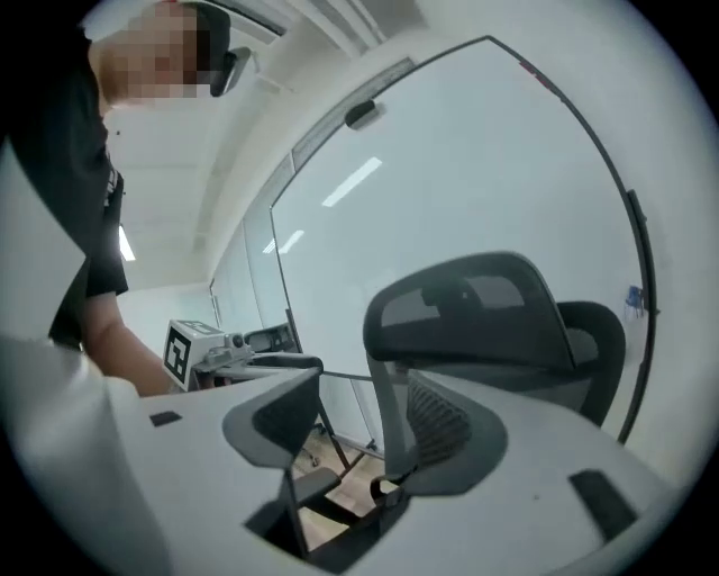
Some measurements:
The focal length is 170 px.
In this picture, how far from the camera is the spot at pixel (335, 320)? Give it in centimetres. 60.7 centimetres
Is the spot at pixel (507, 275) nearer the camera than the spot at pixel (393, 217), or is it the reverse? The spot at pixel (507, 275)
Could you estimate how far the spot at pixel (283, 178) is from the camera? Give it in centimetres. 122.0 centimetres
